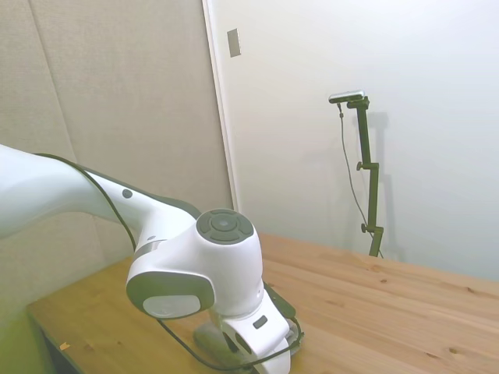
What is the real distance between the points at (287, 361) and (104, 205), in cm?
34.1
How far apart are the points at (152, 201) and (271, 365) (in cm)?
28.6
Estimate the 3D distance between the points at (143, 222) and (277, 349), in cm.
26.6
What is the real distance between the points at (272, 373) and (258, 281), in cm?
12.8
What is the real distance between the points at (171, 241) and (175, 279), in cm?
4.8
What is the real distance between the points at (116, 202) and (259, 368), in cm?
32.3
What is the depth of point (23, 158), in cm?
33.6
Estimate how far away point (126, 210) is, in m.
0.446
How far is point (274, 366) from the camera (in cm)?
42.0
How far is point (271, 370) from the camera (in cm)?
41.8
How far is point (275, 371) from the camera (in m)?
0.424
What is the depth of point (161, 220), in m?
0.445
